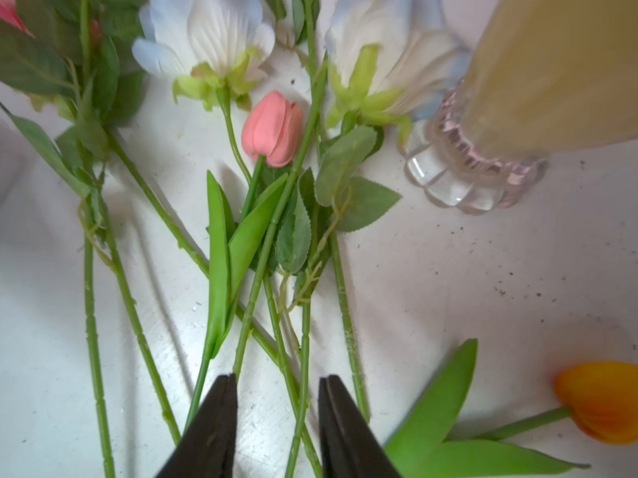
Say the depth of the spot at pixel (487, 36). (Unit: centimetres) That's 11.1 cm.
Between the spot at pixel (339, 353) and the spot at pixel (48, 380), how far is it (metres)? They're about 0.216 m apart.
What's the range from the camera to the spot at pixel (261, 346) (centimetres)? Looks like 18.0 cm.
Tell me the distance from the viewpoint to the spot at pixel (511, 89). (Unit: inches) Its depth is about 4.2 in.
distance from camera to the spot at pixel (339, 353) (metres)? Approximately 0.182 m.
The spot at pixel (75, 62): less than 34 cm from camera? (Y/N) Y
